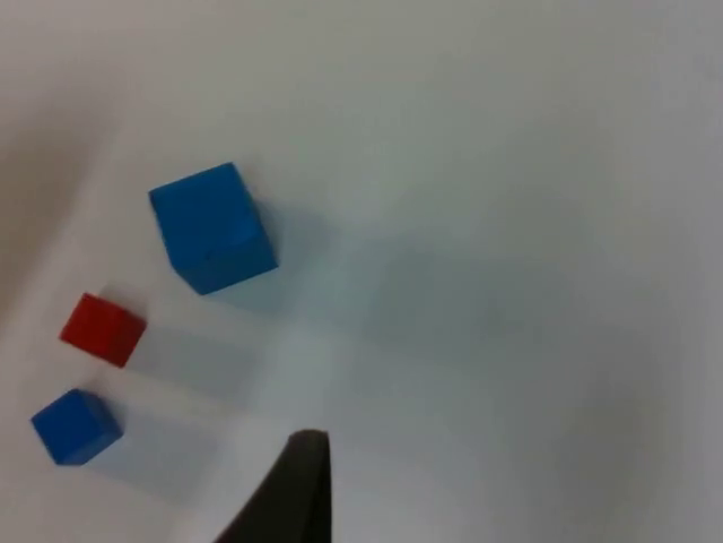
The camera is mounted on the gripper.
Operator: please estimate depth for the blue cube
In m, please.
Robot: 0.367 m
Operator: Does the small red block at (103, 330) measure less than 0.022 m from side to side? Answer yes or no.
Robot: no
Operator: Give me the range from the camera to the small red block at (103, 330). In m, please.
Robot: 0.376 m
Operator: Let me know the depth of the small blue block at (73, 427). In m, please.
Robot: 0.362 m
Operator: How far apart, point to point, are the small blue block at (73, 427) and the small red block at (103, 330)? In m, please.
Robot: 0.052 m
